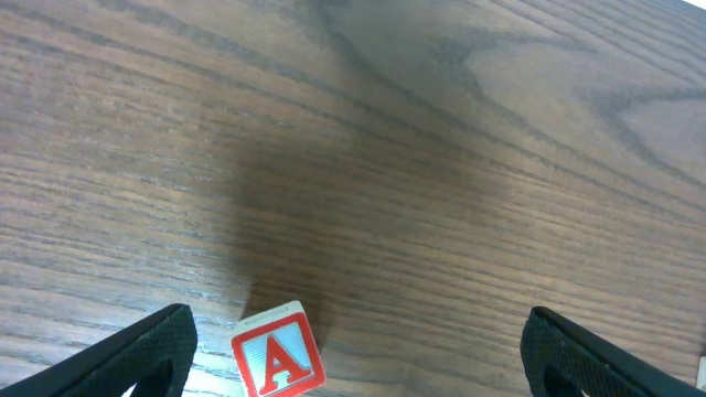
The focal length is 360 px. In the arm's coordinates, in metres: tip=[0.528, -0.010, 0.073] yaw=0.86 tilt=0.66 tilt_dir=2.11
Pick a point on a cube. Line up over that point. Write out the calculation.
Cube: at (278, 355)
Where the gripper would land: (312, 295)
Offset right in the image ≈ -0.016 m
Offset up in the image ≈ -0.019 m
Image right, in the arm's axes = (cos(yaw), sin(yaw)) = (cos(0.86), sin(0.86)) = (0.652, 0.758)
Image up, in the arm's axes = (-sin(yaw), cos(yaw)) = (-0.758, 0.652)
Move = offset right × image right + offset up × image up = -0.016 × (0.652, 0.758) + (-0.019) × (-0.758, 0.652) = (0.004, -0.025) m
Target = tip + move = (0.528, -0.010) + (0.004, -0.025) = (0.532, -0.035) m
Distance to move = √(0.004² + (-0.025)²) = 0.025 m
Lined up already (within 0.02 m)? 0.025 ≥ 0.02, so no
